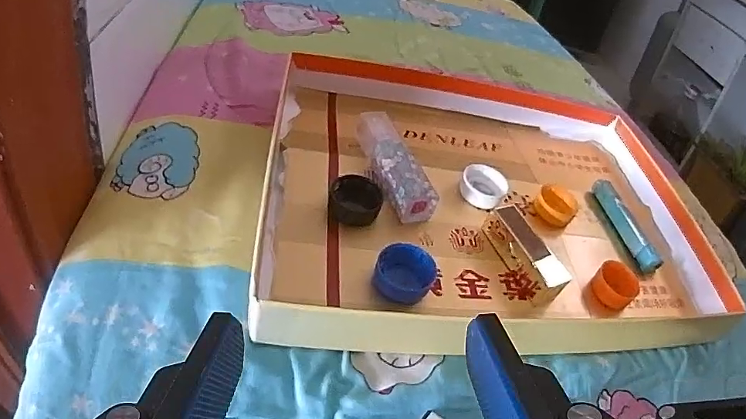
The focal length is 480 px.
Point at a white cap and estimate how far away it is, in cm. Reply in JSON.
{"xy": [485, 185], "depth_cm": 30.4}
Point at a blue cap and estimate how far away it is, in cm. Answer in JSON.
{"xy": [404, 274], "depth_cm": 23.2}
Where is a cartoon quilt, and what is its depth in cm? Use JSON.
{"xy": [110, 339], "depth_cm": 18.3}
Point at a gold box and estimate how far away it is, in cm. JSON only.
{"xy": [526, 257], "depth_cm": 24.7}
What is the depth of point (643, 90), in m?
1.572
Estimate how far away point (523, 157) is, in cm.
35.5
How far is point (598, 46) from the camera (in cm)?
231.5
